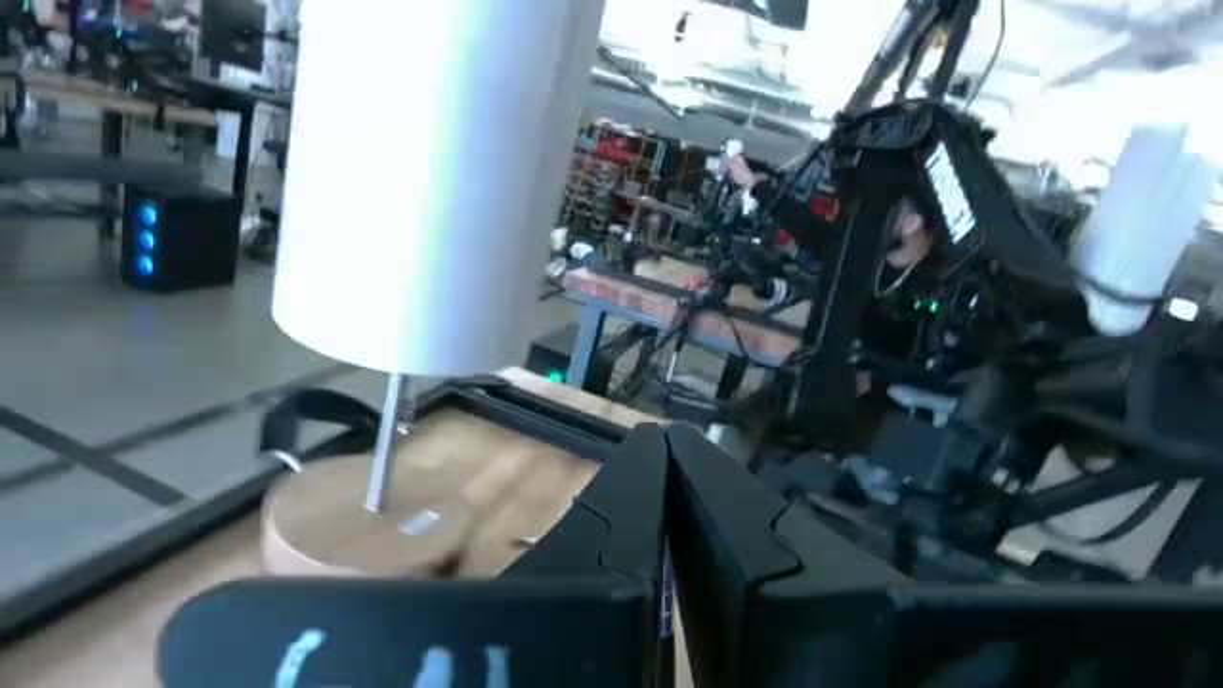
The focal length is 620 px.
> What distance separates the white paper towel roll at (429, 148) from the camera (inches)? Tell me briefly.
Estimated at 12.4 inches.
